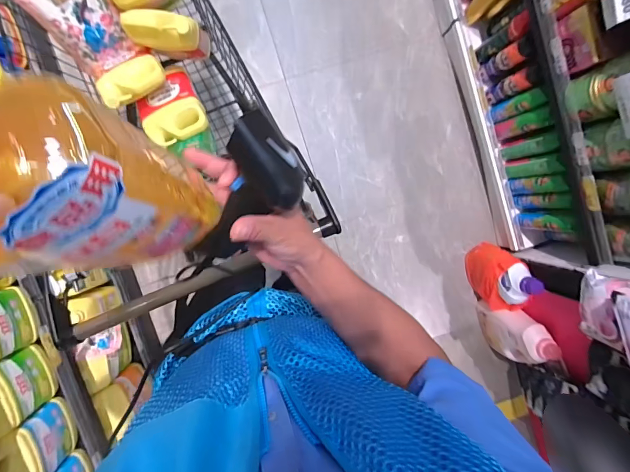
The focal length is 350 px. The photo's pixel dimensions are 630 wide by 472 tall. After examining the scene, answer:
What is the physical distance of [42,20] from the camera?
70.5 cm

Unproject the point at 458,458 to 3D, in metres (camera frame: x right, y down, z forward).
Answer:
(0.105, 0.163, 0.259)

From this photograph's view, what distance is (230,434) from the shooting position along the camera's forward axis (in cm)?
28.0

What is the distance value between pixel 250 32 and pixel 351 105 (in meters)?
0.448

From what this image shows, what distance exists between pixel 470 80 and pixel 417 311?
2.893 ft

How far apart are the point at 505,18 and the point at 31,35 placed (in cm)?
147.1

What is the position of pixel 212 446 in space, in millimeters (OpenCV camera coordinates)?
(-77, 159, 267)

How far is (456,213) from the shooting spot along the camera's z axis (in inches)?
55.75

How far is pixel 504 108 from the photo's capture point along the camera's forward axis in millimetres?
1144

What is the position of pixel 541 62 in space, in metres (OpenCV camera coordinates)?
(0.622, -0.477, 0.971)

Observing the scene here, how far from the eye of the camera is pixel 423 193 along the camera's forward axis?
1.404 m

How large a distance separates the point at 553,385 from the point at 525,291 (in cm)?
31.9

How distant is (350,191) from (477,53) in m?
0.636

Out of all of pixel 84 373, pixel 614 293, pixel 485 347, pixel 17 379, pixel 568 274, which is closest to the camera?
pixel 17 379

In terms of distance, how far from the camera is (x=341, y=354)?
42.4 cm

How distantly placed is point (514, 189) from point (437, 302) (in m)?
0.513

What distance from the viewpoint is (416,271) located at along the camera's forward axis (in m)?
1.422

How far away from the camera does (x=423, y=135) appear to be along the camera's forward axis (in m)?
1.380

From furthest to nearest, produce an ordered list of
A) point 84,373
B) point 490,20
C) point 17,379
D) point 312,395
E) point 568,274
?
point 490,20, point 568,274, point 84,373, point 17,379, point 312,395

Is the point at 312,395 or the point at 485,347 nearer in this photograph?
the point at 312,395

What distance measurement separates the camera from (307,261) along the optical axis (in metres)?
0.392

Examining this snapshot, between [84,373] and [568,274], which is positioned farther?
[568,274]

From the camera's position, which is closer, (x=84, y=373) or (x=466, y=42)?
(x=84, y=373)
